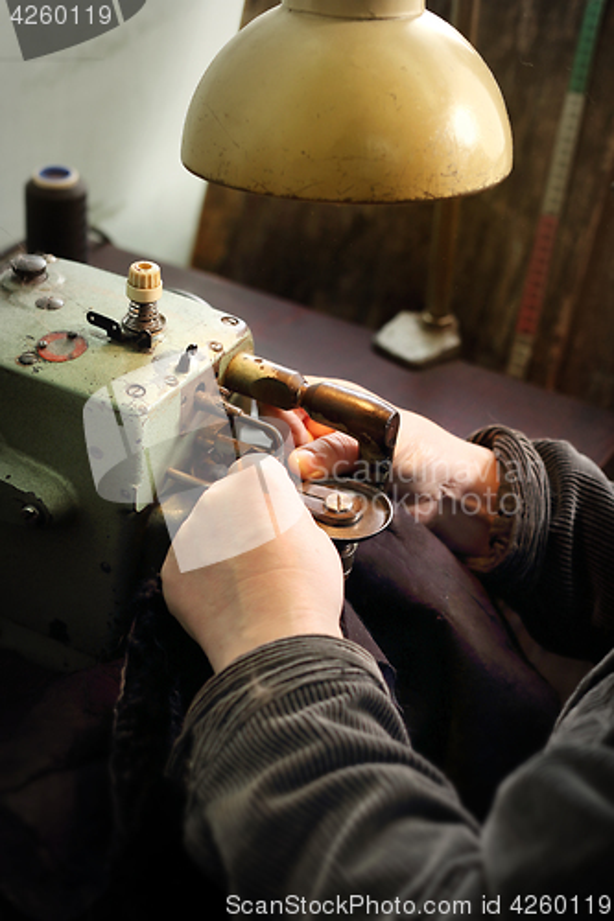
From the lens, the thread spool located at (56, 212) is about 102.5 centimeters away.
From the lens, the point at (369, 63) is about 65.7 centimeters away.
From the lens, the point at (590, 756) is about 55.6 centimeters away.
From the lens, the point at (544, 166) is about 137.5 centimeters away.
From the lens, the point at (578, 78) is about 129.7 centimeters away.
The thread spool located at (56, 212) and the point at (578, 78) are 62.3 centimeters apart.
